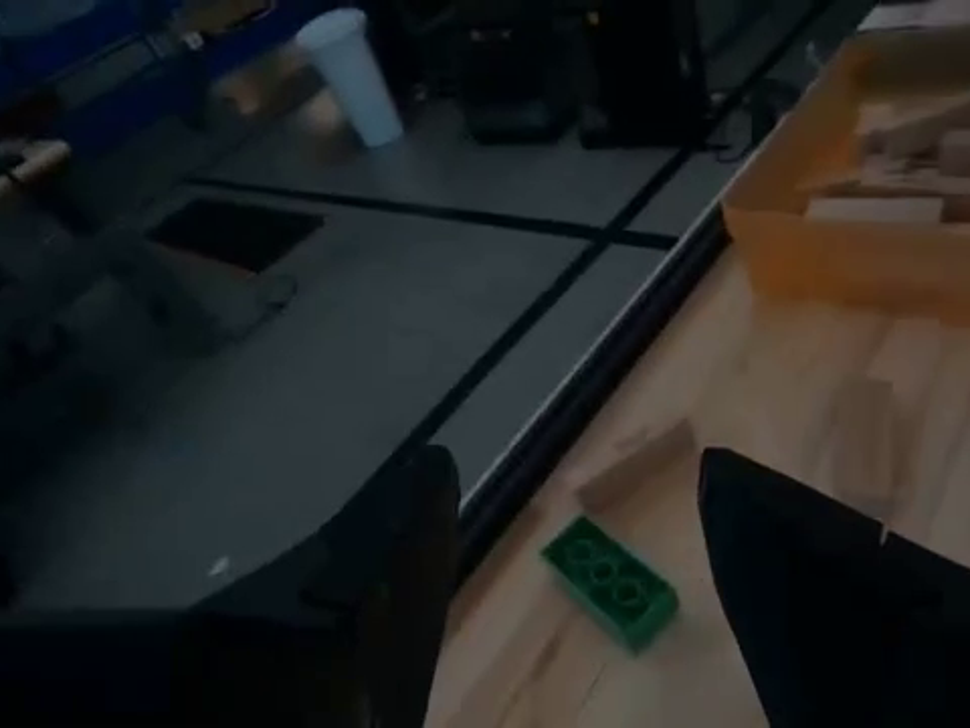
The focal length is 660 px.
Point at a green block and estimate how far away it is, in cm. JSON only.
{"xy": [611, 587], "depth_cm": 30.6}
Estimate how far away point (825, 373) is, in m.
0.373
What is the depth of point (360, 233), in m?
2.741
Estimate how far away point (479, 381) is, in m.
1.794
